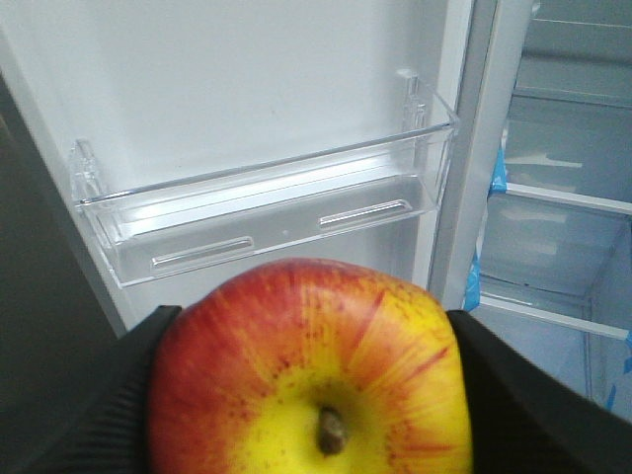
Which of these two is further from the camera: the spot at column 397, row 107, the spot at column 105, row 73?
The spot at column 397, row 107.
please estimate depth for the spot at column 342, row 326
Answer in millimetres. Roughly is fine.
Approximately 91 mm.
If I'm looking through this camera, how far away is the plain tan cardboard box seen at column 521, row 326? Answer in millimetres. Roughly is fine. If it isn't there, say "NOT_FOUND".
NOT_FOUND
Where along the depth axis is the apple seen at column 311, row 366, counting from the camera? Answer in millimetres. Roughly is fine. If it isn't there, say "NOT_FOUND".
Approximately 89 mm.
